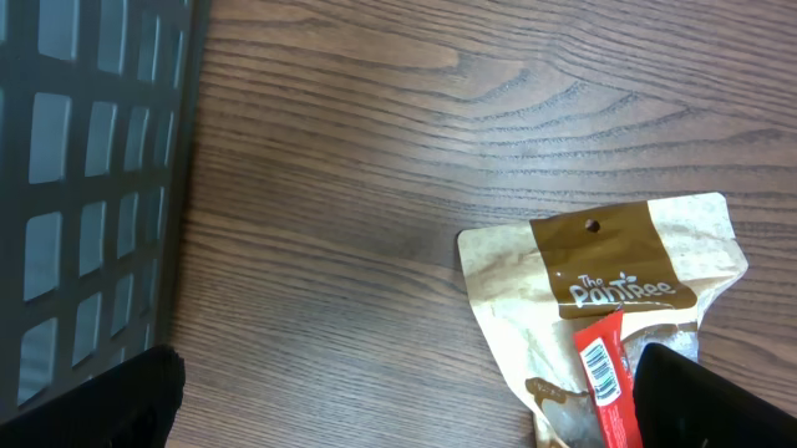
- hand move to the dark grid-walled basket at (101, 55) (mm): left by 101, up by 64 and forward by 77
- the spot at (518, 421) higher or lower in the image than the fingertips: lower
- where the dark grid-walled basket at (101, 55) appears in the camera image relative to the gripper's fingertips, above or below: above
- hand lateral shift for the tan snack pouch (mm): right by 137
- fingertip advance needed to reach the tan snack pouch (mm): 127
